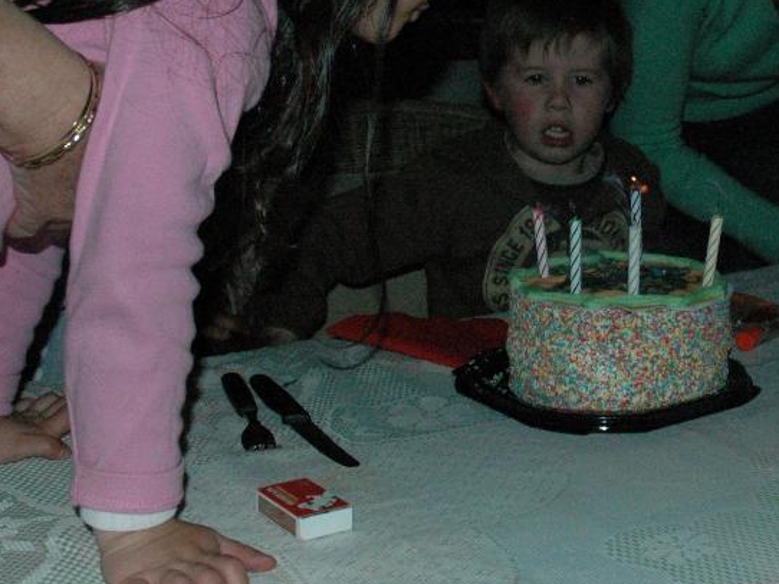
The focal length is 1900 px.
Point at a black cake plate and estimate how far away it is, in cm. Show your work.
Position in the image: (502, 399)
Edges: (454, 383), (752, 399)
Size in the image = sqrt((752 - 454)^2 + (399 - 383)^2) = 298 px
Actual size ≈ 19.9 cm
Depth = focal length * actual size / size in the image = 1900 * 19.9 / 298 = 126.9 cm
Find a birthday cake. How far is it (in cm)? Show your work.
Position in the image: (618, 335)
Edges: (506, 343), (732, 330)
Size in the image = sqrt((732 - 506)^2 + (343 - 330)^2) = 226 px
Actual size ≈ 14.9 cm
Depth = focal length * actual size / size in the image = 1900 * 14.9 / 226 = 125.3 cm
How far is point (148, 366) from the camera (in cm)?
105.1
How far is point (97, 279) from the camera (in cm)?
105.1
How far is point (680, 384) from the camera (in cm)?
125.5
